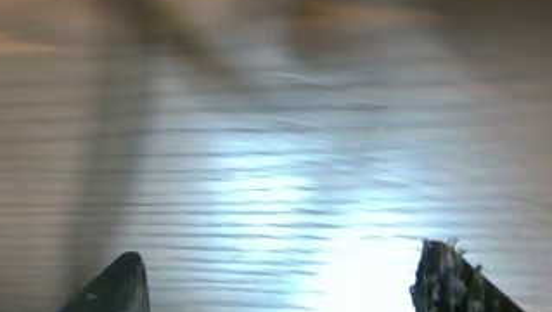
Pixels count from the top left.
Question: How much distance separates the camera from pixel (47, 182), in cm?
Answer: about 17.1 centimeters

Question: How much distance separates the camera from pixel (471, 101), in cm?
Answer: about 13.7 centimeters

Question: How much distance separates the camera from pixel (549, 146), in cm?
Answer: about 13.8 centimeters

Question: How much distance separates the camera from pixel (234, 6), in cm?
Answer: about 14.0 centimeters

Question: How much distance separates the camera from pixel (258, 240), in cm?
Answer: about 16.4 centimeters

